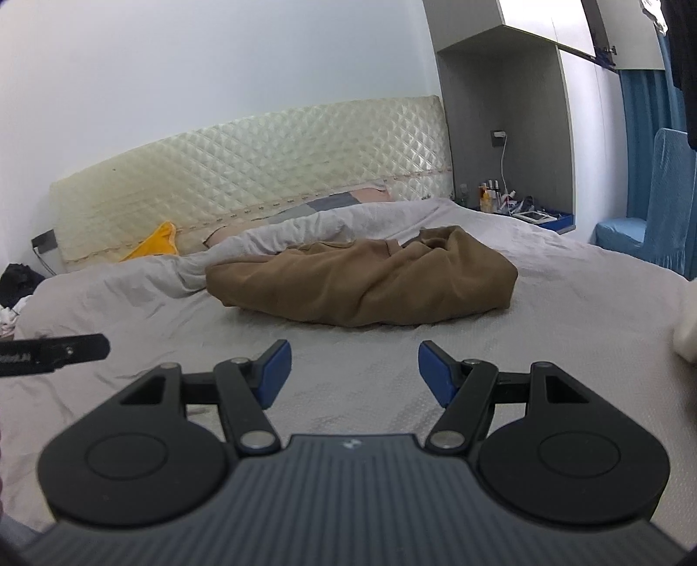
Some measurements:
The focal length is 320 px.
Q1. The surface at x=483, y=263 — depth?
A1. 466 mm

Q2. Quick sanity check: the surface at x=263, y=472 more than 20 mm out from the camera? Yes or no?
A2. Yes

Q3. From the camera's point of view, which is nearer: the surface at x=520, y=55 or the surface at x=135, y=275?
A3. The surface at x=135, y=275

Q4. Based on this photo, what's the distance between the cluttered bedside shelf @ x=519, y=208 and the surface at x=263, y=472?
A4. 1543 mm

